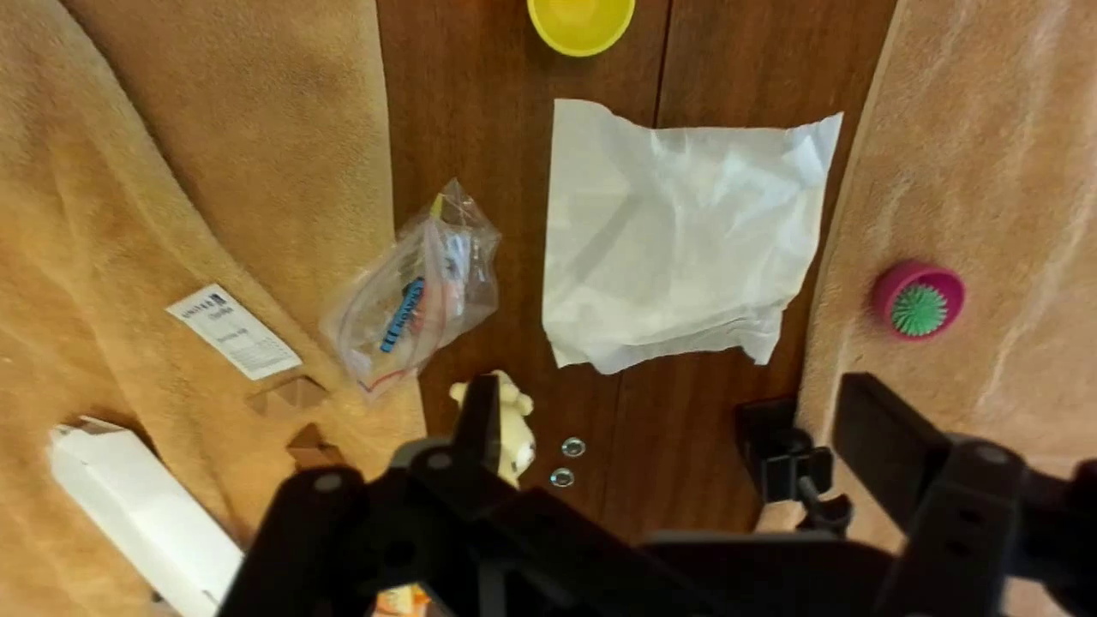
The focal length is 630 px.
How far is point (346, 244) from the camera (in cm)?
43.6
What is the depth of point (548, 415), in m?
0.532
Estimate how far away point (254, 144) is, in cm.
40.2
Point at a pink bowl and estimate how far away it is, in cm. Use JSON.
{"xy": [919, 301], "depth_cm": 46.0}
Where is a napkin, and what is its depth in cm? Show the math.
Position in the image: (685, 241)
Edge pixels: (546, 234), (816, 249)
Size in the image = √((816 − 546)² + (249 − 234)²) = 270 px
Real size ≈ 19.4 cm
Depth = focal length × real size / size in the image = 630 × 19.4 / 270 = 45.3 cm
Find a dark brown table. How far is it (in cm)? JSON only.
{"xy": [676, 463], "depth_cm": 56.6}
